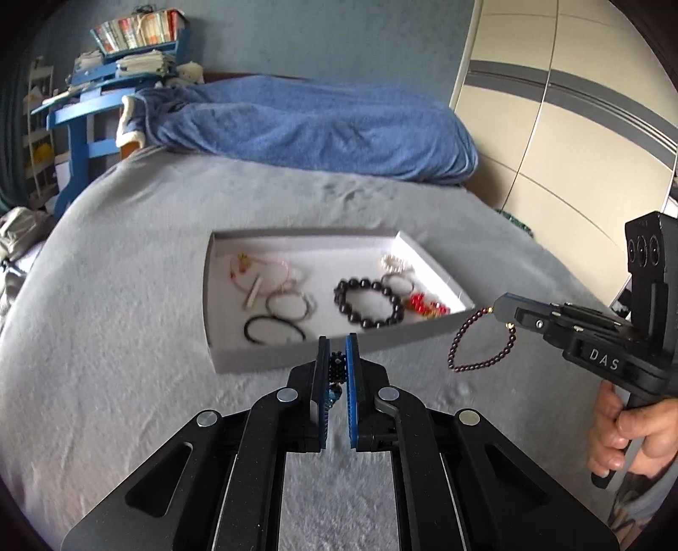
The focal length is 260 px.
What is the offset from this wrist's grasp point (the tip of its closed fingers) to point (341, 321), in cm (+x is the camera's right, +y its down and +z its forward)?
(0.3, 0.9, 14.4)

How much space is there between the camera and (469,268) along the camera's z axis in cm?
44.4

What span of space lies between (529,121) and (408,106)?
86.9 cm

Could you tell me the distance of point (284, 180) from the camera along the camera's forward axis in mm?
612

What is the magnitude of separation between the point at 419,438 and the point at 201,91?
127.1 cm

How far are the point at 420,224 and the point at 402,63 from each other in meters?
1.577

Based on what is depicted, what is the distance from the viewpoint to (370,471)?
0.510 feet

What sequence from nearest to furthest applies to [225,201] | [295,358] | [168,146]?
[295,358] < [225,201] < [168,146]

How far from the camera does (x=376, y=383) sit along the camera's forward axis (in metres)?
0.086

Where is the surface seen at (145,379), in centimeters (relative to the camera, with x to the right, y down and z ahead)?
(-16.4, 8.5, 16.4)

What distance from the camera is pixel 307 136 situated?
76.9cm

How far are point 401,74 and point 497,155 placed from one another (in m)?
0.855

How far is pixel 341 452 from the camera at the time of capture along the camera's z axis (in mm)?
165

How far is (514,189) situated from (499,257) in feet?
3.598

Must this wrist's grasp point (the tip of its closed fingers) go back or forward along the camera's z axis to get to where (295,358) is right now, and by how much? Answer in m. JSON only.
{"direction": "forward", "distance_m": 0.079}

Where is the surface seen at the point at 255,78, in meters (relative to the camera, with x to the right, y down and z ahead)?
(-0.358, -0.861, 0.826)

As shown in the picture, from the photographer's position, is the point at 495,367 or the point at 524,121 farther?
the point at 524,121

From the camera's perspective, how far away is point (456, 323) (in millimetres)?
283

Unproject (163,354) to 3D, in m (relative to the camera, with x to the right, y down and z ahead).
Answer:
(-0.158, 0.067, 0.190)

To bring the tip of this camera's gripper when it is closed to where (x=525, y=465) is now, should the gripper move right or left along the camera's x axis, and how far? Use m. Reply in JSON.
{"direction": "right", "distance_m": 0.049}

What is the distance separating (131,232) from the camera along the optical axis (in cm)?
31.2

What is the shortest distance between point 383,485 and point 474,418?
0.138m

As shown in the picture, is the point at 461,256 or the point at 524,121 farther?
the point at 524,121

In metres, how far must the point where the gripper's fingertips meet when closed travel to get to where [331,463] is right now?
0.103

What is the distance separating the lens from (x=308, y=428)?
68 millimetres

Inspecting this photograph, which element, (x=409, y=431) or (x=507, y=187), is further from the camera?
(x=507, y=187)

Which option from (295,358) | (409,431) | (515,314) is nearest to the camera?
(409,431)
